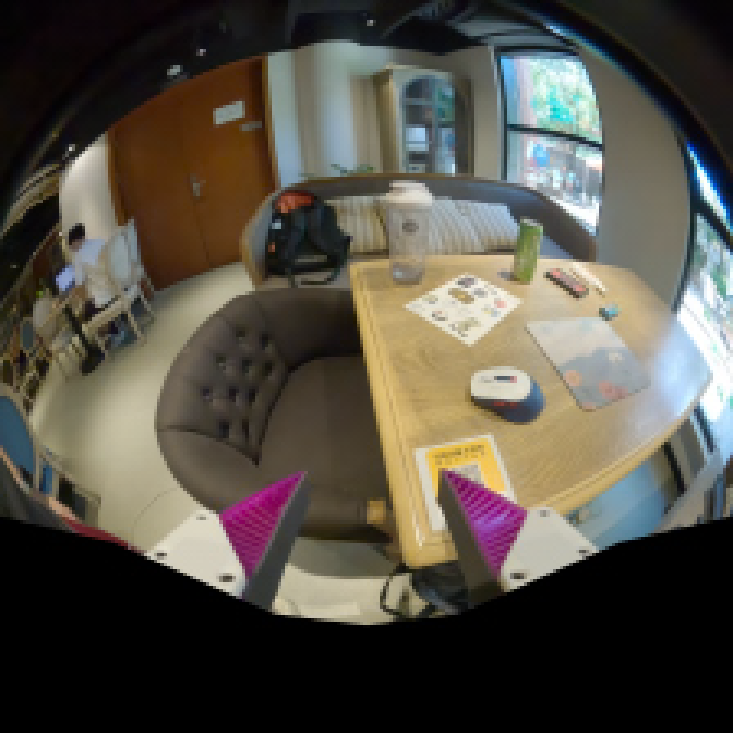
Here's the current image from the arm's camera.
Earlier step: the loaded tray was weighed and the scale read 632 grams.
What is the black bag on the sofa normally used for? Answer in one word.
Carrying

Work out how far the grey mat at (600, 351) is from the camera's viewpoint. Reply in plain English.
Roughly 411 mm.

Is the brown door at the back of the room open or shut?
It is shut

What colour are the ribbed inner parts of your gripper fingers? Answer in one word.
Purple

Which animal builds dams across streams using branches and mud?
Beavers build dams across streams using branches and mud.

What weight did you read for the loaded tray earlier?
The loaded tray weighed 632 grams.

